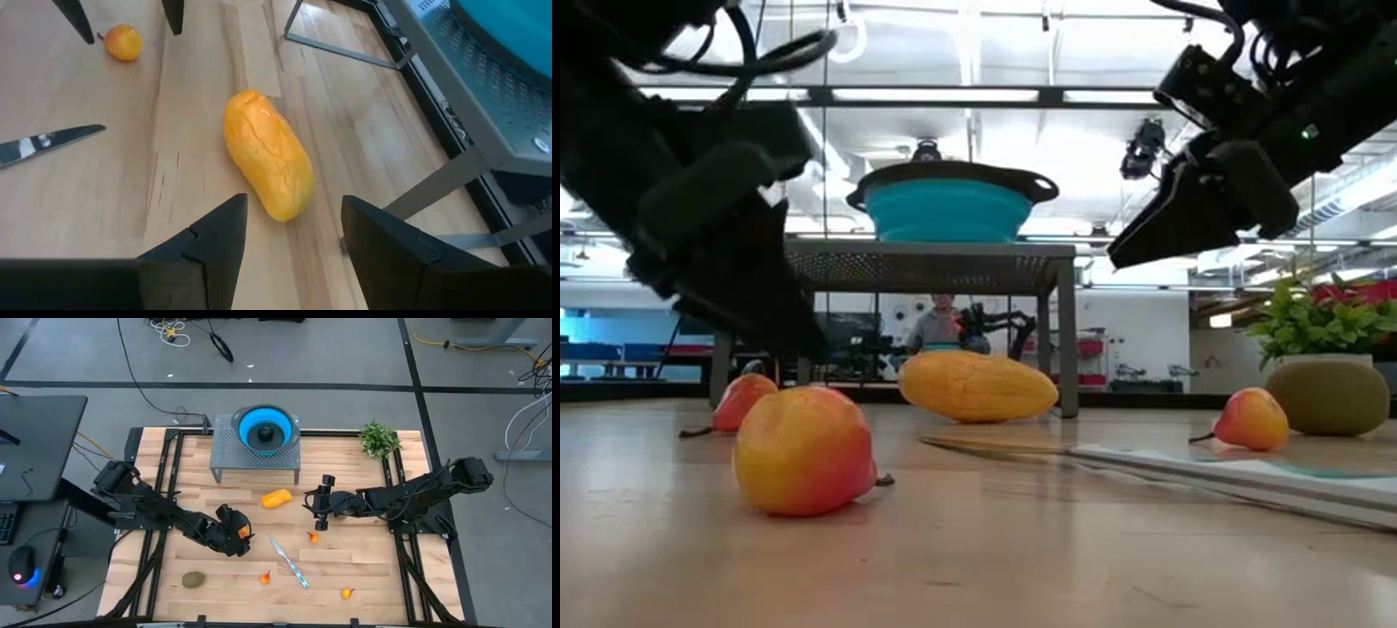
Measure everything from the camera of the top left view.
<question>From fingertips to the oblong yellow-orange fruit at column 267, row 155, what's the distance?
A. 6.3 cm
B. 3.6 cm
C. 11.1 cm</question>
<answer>C</answer>
